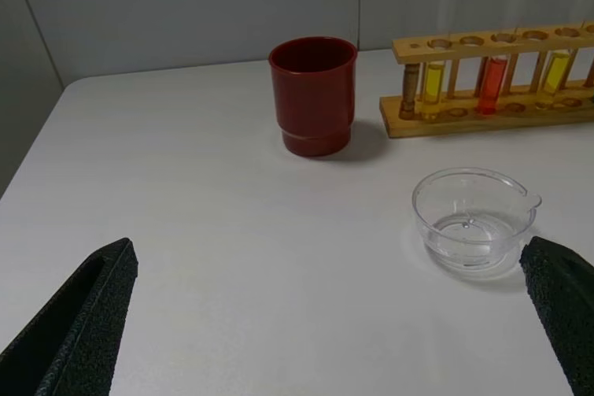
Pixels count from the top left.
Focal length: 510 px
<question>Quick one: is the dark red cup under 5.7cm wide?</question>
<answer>nope</answer>
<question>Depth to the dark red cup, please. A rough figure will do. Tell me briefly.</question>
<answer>That's 47cm.</answer>
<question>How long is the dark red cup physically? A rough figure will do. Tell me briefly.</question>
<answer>My estimate is 11cm.</answer>
